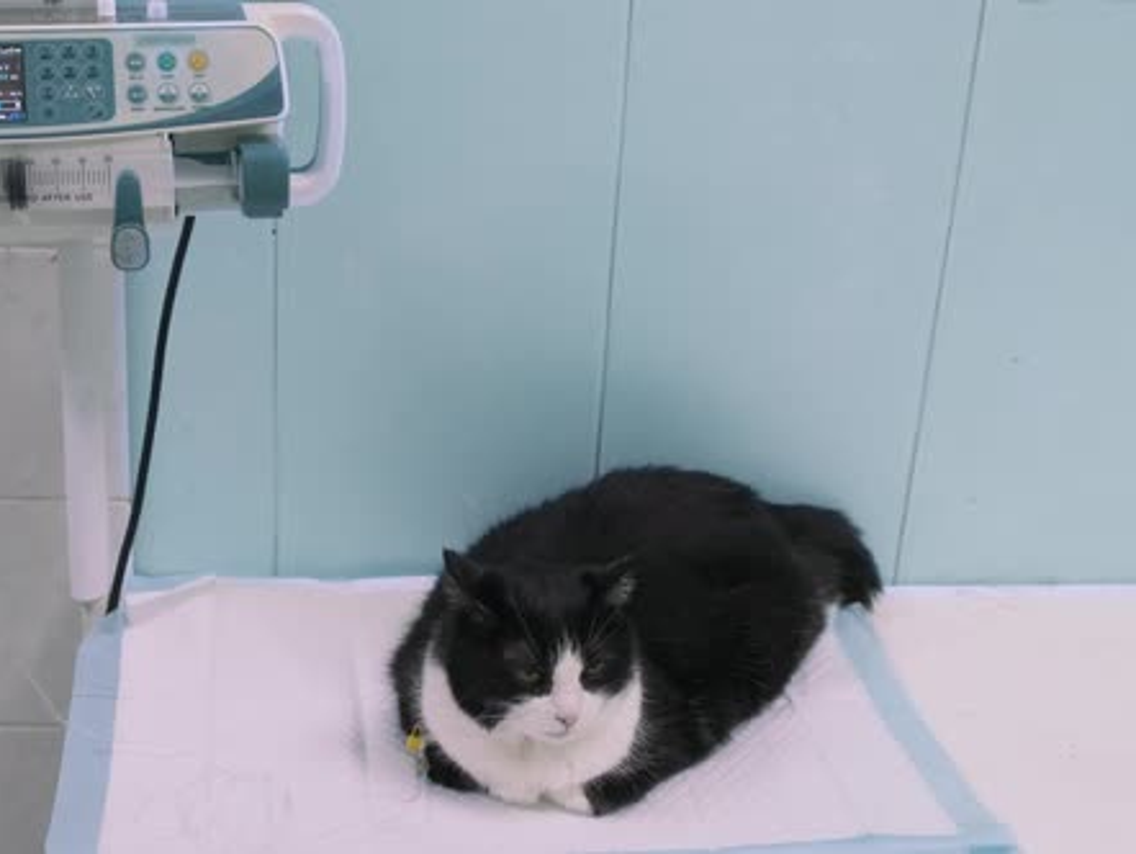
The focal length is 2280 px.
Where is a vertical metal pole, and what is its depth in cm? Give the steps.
Location: (88, 412)
Edge pixels: (88, 245), (91, 608)
Apparent span = √((91 - 88)² + (608 - 245)²) = 363 px
True span ≈ 25.4 cm
Depth = focal length · true span / apparent span = 2280 · 25.4 / 363 = 159.5 cm
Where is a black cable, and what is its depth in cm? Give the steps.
Location: (152, 417)
Edge pixels: (111, 613), (188, 217)
Apparent span = √((188 - 111)² + (613 - 217)²) = 403 px
True span ≈ 31.4 cm
Depth = focal length · true span / apparent span = 2280 · 31.4 / 403 = 177.6 cm
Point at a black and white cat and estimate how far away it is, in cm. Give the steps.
Location: (620, 634)
Edge pixels: (404, 731), (857, 531)
Apparent span = √((857 - 404)² + (731 - 531)²) = 495 px
True span ≈ 35.7 cm
Depth = focal length · true span / apparent span = 2280 · 35.7 / 495 = 164.4 cm
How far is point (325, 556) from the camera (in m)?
1.88
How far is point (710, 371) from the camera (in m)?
1.83
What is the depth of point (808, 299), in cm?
181.1
